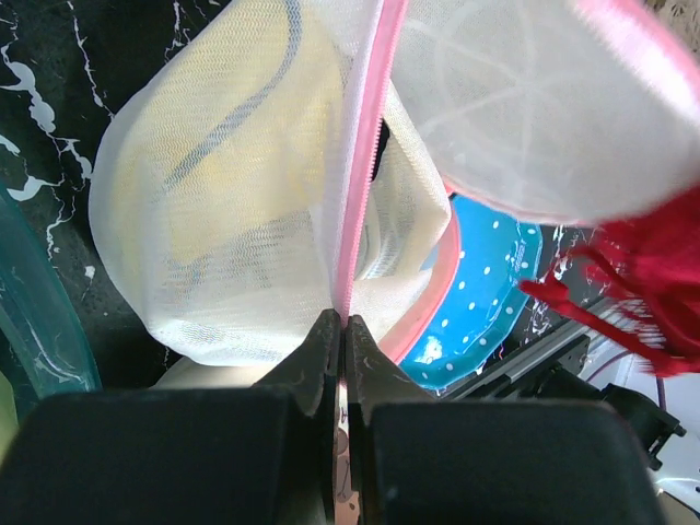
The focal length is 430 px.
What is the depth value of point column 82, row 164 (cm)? 20.0 cm
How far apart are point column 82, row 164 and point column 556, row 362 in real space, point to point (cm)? 57.5 cm
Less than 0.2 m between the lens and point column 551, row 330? no
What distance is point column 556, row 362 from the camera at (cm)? 57.0 cm
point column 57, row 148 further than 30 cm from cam no
